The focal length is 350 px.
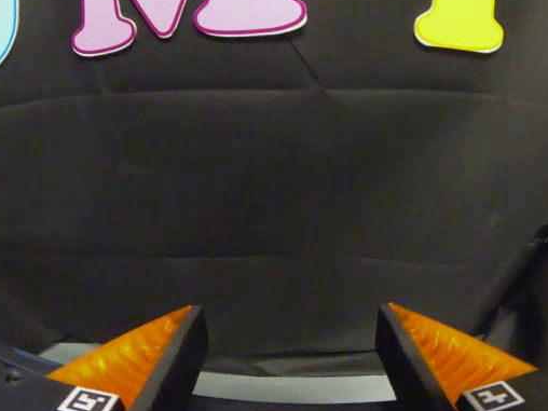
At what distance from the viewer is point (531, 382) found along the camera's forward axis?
0.209ft

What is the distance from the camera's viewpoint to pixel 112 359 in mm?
99

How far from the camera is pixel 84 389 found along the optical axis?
7.3 cm

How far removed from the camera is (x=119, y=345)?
109 mm

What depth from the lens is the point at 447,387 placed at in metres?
0.08

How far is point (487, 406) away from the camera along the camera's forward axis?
60mm
